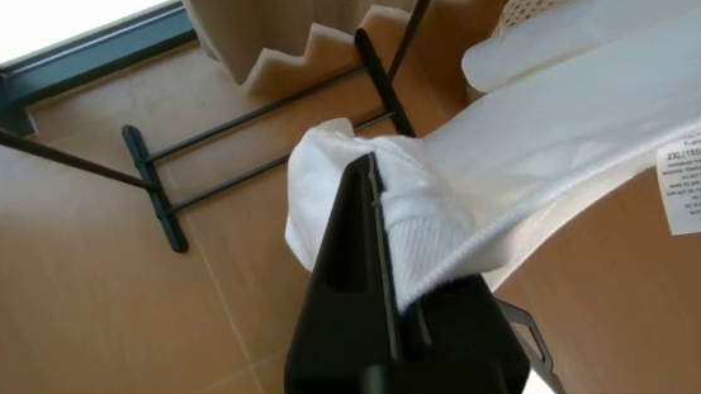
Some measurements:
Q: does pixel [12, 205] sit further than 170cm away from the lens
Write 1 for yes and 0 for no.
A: 0
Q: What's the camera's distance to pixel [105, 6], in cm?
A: 111.4cm.
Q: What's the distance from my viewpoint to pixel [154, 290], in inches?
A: 47.3in.
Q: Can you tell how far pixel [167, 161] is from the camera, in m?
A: 1.240m.
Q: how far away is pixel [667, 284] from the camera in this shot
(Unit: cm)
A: 129.2cm.
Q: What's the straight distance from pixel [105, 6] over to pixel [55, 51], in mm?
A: 216mm.
